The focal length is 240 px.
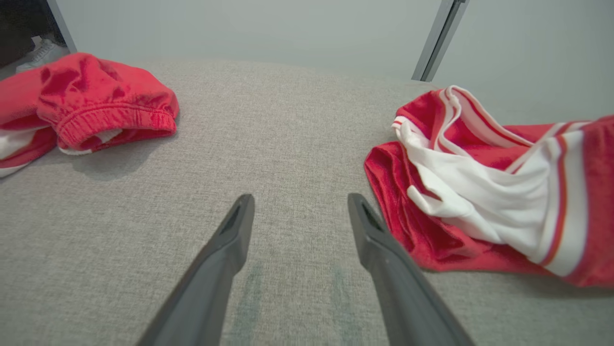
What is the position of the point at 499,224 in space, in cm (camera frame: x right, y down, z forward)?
(11.5, 2.4, 13.8)

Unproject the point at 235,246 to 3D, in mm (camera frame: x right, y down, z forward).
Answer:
(-24, 21, 79)

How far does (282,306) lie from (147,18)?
776 millimetres

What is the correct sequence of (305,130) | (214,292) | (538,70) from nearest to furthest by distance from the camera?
1. (214,292)
2. (305,130)
3. (538,70)

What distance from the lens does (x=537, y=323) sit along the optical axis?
132 millimetres

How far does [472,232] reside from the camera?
13.7 centimetres

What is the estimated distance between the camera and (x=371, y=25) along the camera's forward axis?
0.58 meters

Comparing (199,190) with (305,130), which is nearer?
(199,190)

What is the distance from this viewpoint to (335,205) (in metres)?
0.17

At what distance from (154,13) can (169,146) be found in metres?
0.61

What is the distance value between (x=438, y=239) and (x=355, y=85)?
0.25m

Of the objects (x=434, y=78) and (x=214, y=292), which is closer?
(x=214, y=292)

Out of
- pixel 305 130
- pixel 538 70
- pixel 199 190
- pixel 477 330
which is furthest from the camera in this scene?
pixel 538 70

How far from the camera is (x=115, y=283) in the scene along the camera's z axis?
0.13 meters

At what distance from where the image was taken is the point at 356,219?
9.2 centimetres

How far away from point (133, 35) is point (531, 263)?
2.928 ft

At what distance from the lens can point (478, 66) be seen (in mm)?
649

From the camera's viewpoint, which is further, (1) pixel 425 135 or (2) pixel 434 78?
(2) pixel 434 78

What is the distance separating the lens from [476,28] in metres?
0.58

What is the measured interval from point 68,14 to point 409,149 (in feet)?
3.01

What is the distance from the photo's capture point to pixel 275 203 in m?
0.17

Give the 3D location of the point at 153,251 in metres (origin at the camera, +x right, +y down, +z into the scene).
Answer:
(-0.093, 0.040, 0.139)

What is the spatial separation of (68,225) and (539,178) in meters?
0.29
